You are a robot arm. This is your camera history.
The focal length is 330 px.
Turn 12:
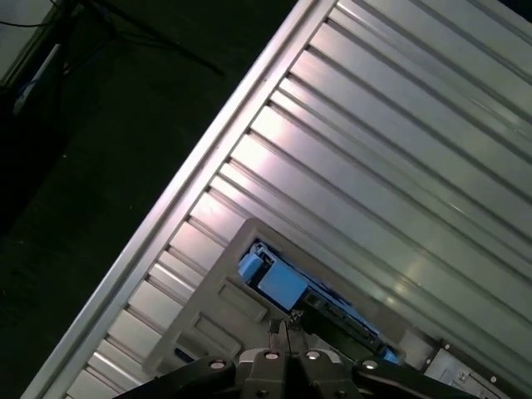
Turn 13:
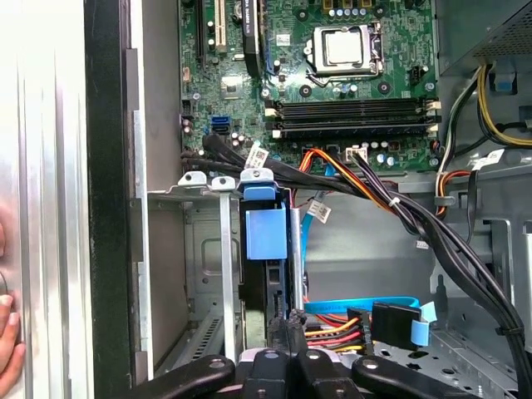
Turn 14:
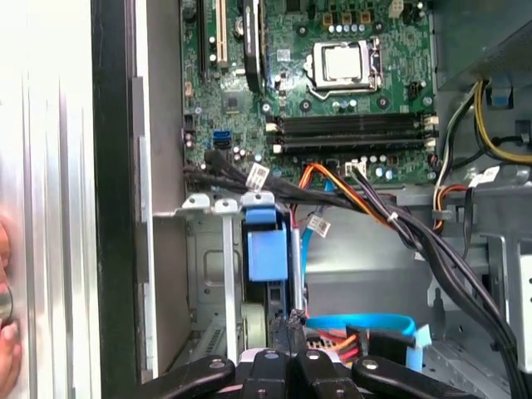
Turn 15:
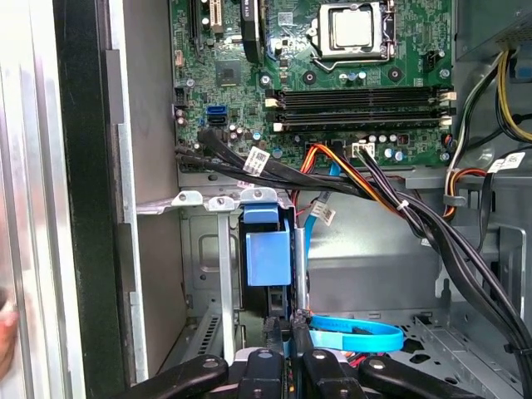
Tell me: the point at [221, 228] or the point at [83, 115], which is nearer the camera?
The point at [83, 115]

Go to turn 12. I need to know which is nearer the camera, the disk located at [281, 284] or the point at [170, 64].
The disk located at [281, 284]

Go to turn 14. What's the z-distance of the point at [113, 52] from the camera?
Around 166 mm

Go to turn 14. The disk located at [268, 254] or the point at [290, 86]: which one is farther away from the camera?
The point at [290, 86]

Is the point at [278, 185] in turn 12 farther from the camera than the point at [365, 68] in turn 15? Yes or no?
Yes

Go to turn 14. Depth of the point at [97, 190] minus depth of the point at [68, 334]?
Around -179 mm

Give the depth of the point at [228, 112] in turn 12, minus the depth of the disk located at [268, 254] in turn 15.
213 mm

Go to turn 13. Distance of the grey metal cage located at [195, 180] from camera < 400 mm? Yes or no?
Yes

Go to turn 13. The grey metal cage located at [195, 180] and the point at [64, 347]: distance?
Around 288 mm

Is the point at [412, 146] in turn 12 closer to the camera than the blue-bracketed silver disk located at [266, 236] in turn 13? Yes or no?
No

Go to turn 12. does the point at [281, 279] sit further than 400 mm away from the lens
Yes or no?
No

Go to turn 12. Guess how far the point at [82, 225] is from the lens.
Around 1173 mm

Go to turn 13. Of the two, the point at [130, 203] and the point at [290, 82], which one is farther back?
The point at [290, 82]

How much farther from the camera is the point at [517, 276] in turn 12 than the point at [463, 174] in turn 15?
105 mm

